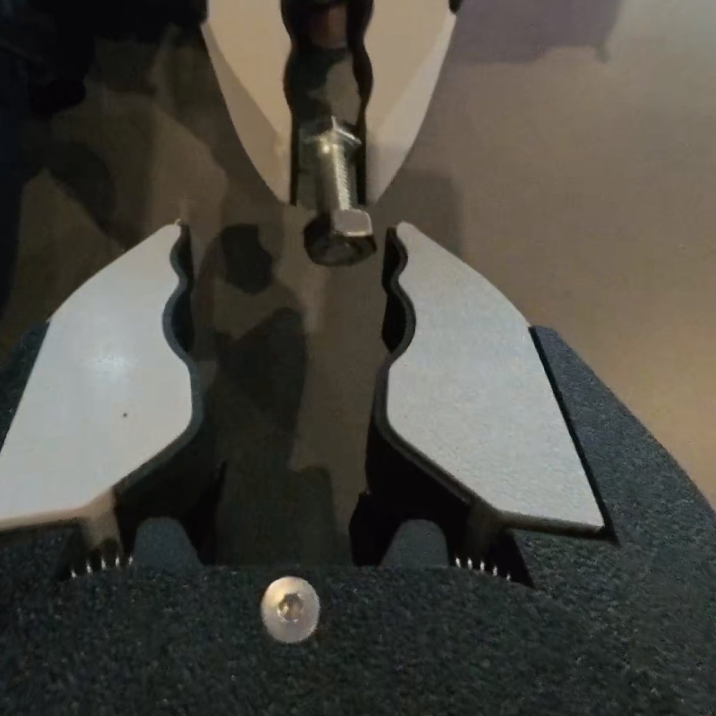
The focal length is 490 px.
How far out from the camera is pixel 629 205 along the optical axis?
206 mm

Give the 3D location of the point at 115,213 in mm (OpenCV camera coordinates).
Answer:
(-96, -58, 176)

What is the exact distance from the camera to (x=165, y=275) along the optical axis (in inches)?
3.81

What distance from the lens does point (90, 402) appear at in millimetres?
73

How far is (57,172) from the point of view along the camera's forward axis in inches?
7.01

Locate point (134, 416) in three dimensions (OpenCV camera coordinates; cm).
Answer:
(-3.4, 0.8, 7.2)

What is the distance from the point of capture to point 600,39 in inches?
9.44

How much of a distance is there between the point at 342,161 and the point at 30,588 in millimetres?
108

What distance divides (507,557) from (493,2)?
0.917 ft

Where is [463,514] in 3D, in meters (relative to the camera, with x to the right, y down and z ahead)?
(0.012, 0.018, 0.070)

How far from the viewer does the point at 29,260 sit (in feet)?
0.541

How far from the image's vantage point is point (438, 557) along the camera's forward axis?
62 mm

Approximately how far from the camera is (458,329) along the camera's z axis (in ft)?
0.303

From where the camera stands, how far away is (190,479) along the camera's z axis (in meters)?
0.073
